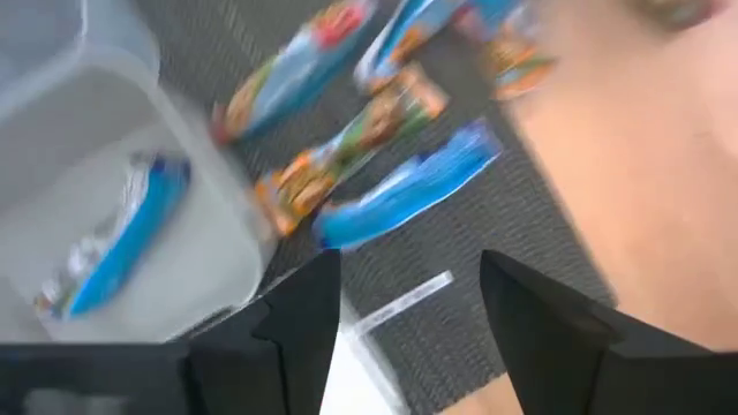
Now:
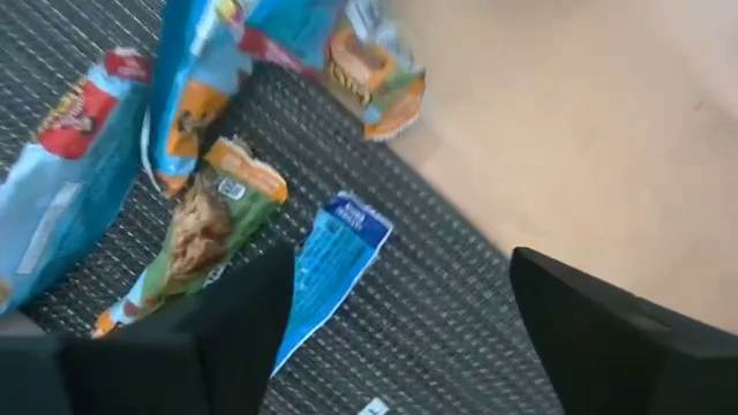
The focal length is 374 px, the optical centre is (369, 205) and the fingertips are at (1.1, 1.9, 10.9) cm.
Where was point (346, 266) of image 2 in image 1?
[467, 167]
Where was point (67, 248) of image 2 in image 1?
[285, 106]
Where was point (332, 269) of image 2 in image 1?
[460, 165]
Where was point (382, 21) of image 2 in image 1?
[532, 23]
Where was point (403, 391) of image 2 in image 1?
[465, 270]
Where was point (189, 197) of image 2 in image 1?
[384, 94]
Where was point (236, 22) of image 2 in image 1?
out of view
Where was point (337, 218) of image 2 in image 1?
[472, 134]
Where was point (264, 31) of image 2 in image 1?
[474, 8]
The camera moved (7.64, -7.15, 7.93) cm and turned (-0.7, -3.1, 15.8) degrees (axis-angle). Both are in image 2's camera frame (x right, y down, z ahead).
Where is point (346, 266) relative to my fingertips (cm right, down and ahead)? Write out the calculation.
Match in image 1: (467, 167)
Lens distortion: small
Corrected for the turn = (467, 167) rotated by (0.7, 3.1, -15.8) degrees = (474, 133)
Disparity in y = 133 − 266 = -133 px
Pixels from centre = 133 − 205 = -72 px
Depth = (focal length × move down − pixels from centre × move ahead) ÷ disparity = (374 × (-7.15) − (-72) × 7.93) ÷ (-133) = (-2674.1 − (-570.96)) ÷ (-133) = -2103.14 ÷ (-133) = 15.8 cm
Right of the camera = (x − centre x) × depth ÷ focal length = (346 − 369) × 15.8 ÷ 374 = -1.0 cm
Down from the camera = (y − centre y) × depth ÷ focal length = (266 − 205) × 15.8 ÷ 374 = 2.6 cm
Offset = (right, down, depth) − fingertips = (-1.0, 2.6, 15.8) − (1.1, 1.9, 10.9) = (-2.1, 0.7, 4.9) cm
Between the fingers? no
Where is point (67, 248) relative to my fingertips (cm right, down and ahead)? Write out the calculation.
Match in image 1: (285, 106)
Lens distortion: small
Corrected for the turn = (285, 106) rotated by (0.7, 3.1, -15.8) degrees = (282, 126)
Disparity in x = 282 − 67 = 215 px
Pixels from centre = 282 − 369 = -87 px
Depth = (focal length × move right − pixels from centre × move ahead) ÷ disparity = (374 × 7.64 − (-87) × 7.93) ÷ 215 = (2857.36 − (-689.91)) ÷ 215 = 3547.27 ÷ 215 = 16.5 cm
Right of the camera ≈ -13.5 cm
Down from the camera ≈ 1.9 cm
Offset = (right, down, depth) − fingertips = (-13.5, 1.9, 16.5) − (1.1, 1.9, 10.9) = (-14.6, 0.0, 5.6) cm
Between the fingers? no
